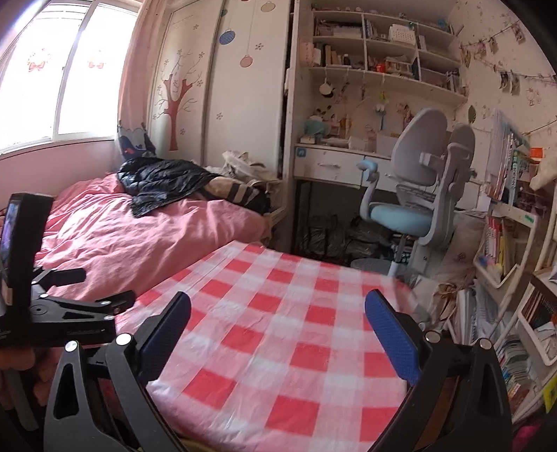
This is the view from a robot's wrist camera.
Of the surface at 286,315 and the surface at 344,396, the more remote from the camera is the surface at 286,315.
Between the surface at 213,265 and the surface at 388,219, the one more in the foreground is the surface at 213,265.
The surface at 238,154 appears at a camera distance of 113.8 cm.
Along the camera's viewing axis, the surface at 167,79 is 130.9 cm out.
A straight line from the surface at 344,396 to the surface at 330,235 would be 136.3 cm long.
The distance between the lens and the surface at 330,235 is 152.9 cm.
